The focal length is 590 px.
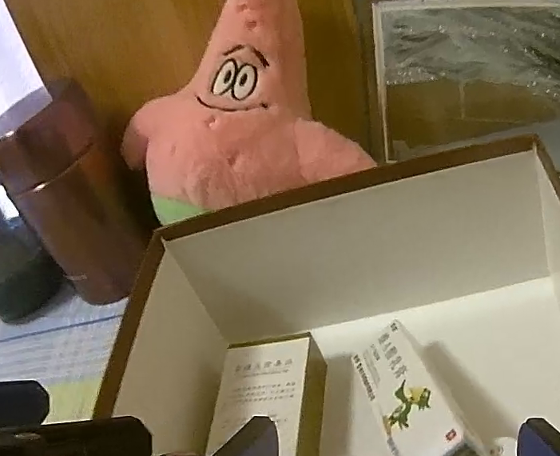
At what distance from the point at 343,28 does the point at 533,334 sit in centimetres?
30.6

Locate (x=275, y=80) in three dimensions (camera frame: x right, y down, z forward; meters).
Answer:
(-0.006, -0.116, 0.463)

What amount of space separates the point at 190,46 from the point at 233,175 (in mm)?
154

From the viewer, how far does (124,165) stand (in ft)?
1.772

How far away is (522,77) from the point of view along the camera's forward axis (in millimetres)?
410

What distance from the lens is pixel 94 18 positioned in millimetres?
509

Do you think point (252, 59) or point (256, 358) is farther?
point (252, 59)

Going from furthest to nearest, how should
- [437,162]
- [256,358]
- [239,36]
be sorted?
[239,36]
[256,358]
[437,162]

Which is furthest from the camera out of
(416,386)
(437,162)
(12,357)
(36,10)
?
(12,357)

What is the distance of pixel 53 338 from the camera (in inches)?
21.74

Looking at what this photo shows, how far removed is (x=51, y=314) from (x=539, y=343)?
0.465 metres

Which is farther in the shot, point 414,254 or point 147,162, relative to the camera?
point 147,162

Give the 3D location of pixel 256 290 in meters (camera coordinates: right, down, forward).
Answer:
(-0.016, 0.042, 0.405)

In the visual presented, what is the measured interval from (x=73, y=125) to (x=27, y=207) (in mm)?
86

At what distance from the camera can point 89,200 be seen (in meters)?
0.513

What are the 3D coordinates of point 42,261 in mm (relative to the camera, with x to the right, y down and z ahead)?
(-245, 29, 580)

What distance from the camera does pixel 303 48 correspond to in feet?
1.555

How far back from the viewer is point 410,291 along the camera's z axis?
1.298 feet

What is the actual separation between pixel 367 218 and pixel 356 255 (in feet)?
0.095

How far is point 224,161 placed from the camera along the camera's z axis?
0.444 m

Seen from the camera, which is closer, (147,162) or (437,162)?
(437,162)

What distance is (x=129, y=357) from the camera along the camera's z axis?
315 millimetres

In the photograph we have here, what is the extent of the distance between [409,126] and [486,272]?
0.160 meters
